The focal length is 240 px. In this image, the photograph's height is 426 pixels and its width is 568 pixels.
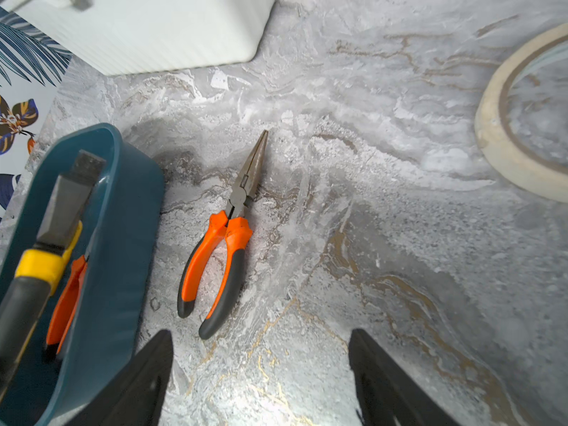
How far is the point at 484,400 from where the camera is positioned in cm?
12.9

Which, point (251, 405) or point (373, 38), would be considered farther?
point (373, 38)

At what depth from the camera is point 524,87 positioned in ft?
0.517

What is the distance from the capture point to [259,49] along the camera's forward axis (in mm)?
255

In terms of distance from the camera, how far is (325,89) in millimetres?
210

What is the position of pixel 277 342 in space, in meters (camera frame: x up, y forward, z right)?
(-0.086, 0.171, -0.006)

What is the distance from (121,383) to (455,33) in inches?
10.29

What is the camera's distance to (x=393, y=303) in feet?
0.500

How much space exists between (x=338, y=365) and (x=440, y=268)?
82 mm

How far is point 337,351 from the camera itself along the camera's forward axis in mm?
156

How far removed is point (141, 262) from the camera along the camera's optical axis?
218mm

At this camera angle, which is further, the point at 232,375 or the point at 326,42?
the point at 326,42

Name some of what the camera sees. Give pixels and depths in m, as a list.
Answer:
- worktop (375,258): 0.162 m
- long-nosed pliers (228,239): 0.183 m

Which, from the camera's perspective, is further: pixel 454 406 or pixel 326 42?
pixel 326 42

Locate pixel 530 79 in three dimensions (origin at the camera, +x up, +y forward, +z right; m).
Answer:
(0.075, 0.158, 0.148)

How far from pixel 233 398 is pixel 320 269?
0.107 metres

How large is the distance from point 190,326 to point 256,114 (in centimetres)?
19.2

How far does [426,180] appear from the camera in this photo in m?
0.163
